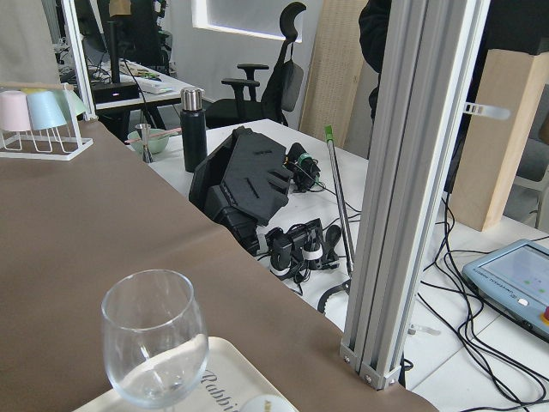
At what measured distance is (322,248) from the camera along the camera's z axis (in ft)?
2.484

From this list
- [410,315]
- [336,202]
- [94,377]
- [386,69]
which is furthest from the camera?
[336,202]

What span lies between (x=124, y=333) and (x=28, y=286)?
41.7cm

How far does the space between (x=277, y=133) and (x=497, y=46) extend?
852 mm

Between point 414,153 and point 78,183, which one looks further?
point 78,183

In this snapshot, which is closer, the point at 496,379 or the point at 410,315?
the point at 410,315

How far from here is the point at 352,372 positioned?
465 mm

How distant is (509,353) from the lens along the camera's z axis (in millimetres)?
633

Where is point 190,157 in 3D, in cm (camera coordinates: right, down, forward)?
(-25.3, -14.1, 118.4)

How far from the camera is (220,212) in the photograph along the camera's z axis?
79.1cm

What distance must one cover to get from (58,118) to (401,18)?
3.038ft

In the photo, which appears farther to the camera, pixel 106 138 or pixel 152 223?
pixel 106 138

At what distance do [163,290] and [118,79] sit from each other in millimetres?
1979

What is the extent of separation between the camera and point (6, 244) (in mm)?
676

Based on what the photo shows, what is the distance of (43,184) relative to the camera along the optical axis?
0.879 metres

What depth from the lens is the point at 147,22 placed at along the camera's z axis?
1912 mm

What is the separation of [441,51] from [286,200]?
1.990ft

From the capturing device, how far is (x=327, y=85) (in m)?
2.700

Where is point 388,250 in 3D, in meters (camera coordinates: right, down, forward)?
(0.107, 0.043, 0.376)

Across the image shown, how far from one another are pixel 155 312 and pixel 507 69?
845 millimetres

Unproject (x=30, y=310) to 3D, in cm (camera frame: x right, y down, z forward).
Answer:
(-33.6, 14.5, 54.2)

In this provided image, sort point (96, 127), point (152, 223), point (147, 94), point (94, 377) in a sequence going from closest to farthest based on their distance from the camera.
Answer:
point (94, 377) < point (152, 223) < point (96, 127) < point (147, 94)

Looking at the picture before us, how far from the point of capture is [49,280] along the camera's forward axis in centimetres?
59.8
